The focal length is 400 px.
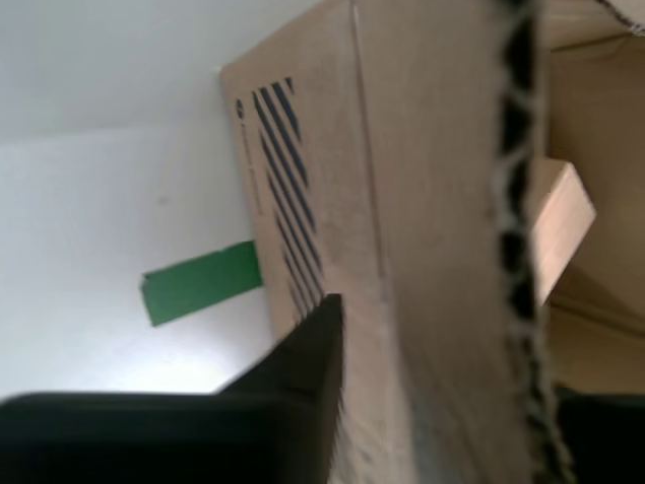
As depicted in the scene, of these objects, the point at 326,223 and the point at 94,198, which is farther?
the point at 94,198

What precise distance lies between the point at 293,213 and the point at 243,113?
5.3cm

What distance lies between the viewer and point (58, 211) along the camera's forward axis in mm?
158

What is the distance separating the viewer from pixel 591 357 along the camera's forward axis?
0.843 feet

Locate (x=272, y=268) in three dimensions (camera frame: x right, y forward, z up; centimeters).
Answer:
(-2.3, 18.4, -1.2)

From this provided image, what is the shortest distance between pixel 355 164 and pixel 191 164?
106 millimetres

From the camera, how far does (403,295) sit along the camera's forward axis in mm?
94

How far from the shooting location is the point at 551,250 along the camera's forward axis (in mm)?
248

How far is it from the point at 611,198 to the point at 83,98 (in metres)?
0.308

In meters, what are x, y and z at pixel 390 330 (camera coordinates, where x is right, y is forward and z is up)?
(0.018, 0.107, -0.024)

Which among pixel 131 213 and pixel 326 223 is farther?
pixel 131 213

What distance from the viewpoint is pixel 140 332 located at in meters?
0.182

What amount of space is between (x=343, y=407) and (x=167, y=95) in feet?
0.479

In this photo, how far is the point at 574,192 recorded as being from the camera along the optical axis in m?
0.243

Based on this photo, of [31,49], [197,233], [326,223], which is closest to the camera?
[326,223]

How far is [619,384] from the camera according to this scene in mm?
232

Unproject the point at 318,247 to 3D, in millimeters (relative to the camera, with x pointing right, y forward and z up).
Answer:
(-1, 131, -2)

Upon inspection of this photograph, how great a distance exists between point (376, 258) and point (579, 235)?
22.5 cm

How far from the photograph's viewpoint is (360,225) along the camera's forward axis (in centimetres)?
10.4

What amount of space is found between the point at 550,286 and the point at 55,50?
290 millimetres

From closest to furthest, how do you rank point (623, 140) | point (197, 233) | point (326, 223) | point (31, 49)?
point (326, 223), point (31, 49), point (197, 233), point (623, 140)

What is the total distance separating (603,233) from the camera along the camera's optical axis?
0.273 m
